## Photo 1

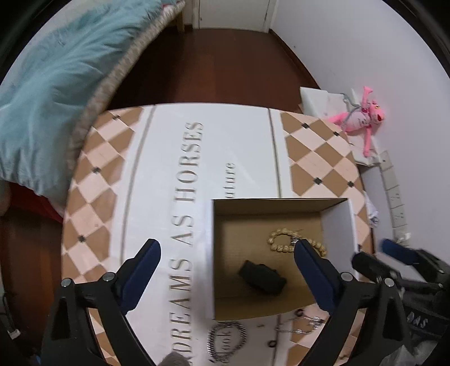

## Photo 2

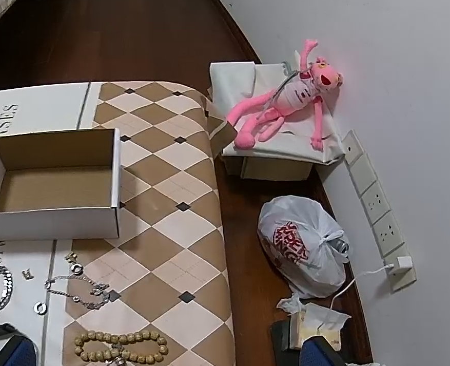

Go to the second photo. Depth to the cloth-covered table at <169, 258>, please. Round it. 36cm
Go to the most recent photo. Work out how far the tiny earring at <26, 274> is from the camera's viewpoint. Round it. 30cm
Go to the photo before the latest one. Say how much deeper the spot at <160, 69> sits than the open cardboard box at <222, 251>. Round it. 78cm
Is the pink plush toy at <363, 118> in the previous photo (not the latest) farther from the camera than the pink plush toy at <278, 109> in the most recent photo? no
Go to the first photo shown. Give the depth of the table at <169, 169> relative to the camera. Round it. 25cm
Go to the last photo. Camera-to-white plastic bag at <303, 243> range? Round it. 74cm
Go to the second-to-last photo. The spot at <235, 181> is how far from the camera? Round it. 25cm
